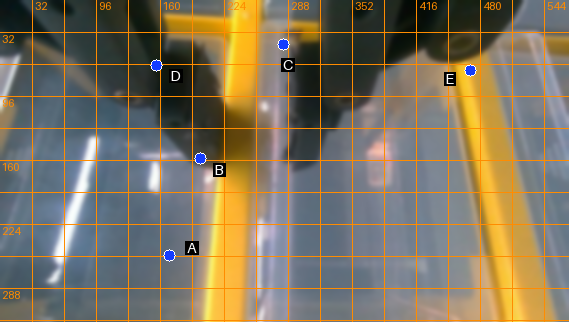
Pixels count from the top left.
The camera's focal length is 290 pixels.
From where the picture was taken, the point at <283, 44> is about 116 millimeters away.
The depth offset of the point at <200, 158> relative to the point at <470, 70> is -34 millimeters.
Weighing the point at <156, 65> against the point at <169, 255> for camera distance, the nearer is the point at <156, 65>.
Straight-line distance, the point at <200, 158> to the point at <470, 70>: 111 millimeters.
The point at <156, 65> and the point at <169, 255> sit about 129 millimeters from each other.
